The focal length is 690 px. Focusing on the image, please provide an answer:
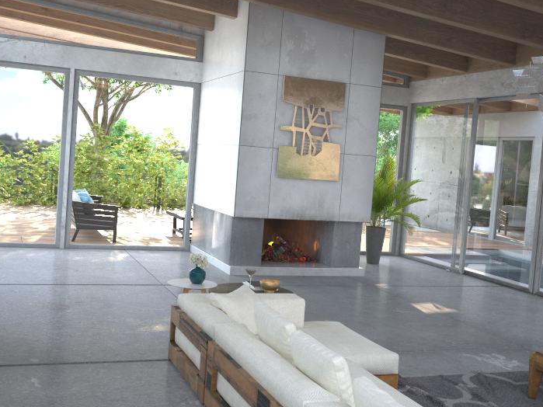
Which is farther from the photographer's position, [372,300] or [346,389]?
[372,300]

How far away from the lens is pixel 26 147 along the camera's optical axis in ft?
33.0

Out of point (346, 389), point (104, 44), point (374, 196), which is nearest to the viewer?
point (346, 389)

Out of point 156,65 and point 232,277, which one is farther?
point 156,65

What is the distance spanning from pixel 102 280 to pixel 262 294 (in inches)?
132

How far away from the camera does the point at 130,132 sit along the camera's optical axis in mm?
10584

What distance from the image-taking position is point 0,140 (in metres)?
9.92

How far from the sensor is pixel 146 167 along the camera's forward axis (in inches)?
422

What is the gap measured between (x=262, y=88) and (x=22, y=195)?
156 inches

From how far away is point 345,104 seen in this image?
31.1 feet

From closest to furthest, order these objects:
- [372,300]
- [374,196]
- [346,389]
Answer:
1. [346,389]
2. [372,300]
3. [374,196]

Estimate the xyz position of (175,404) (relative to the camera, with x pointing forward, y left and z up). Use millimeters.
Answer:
(4283, 593, -1245)

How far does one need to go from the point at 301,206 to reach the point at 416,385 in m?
4.64

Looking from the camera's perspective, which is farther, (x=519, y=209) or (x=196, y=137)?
(x=196, y=137)

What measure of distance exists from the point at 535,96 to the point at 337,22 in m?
3.05

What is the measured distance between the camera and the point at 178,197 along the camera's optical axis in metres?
10.9

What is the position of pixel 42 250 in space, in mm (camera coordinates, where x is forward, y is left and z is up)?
(9956, 3317, -680)

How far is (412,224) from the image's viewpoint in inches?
476

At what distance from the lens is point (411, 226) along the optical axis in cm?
1097

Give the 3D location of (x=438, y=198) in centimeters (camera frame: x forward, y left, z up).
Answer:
(1142, -276, 8)

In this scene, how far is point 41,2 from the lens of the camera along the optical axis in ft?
32.5

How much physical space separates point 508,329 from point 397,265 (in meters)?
4.15

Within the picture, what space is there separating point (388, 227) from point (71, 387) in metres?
8.68
